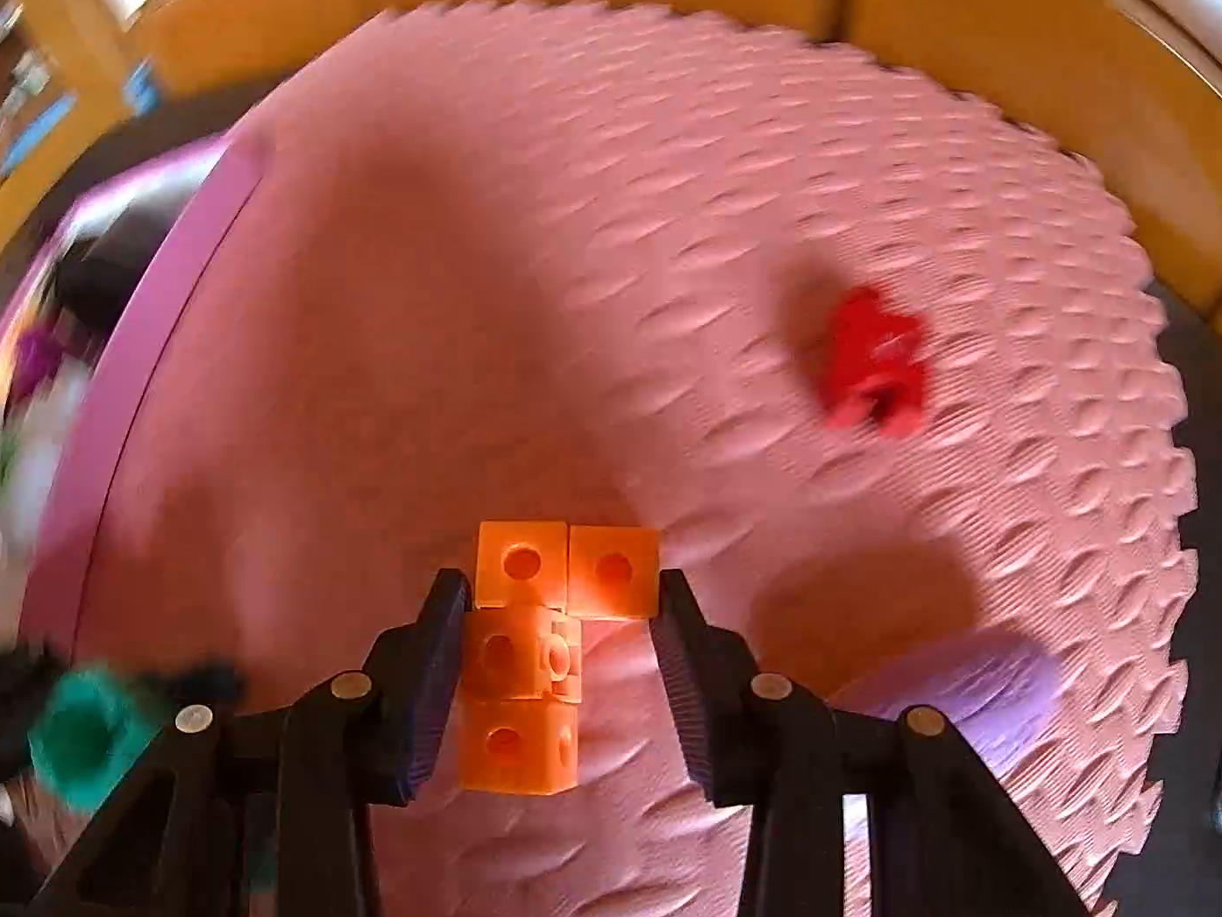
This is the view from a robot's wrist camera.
I'm about to grab the orange block at 612,580. How wide is it (inches)? 0.8
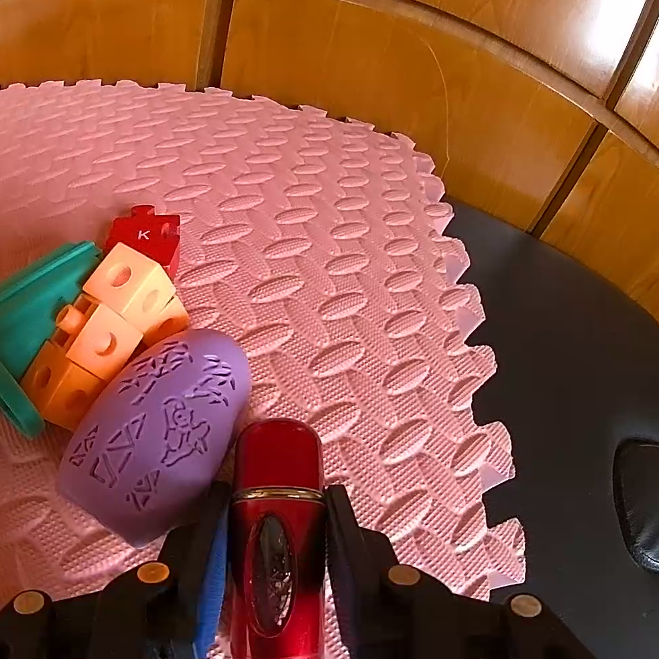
I'm about to grab the purple embossed egg. How wide is it (inches)? 1.6
